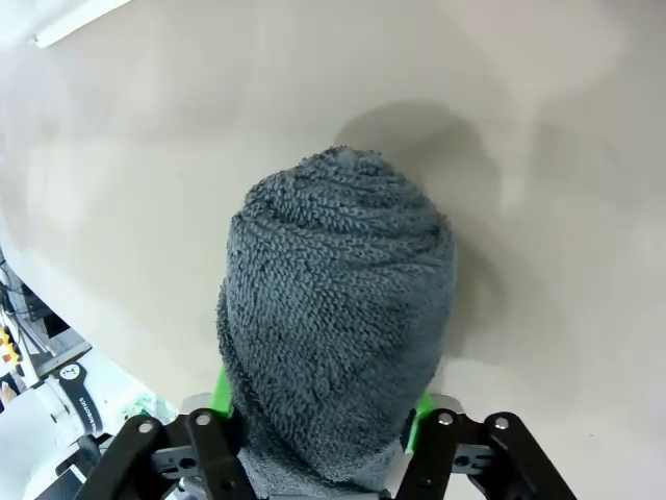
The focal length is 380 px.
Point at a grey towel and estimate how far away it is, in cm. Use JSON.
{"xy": [339, 323], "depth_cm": 9.1}
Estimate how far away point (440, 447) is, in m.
0.08
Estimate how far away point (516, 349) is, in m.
0.14
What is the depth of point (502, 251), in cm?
13.0
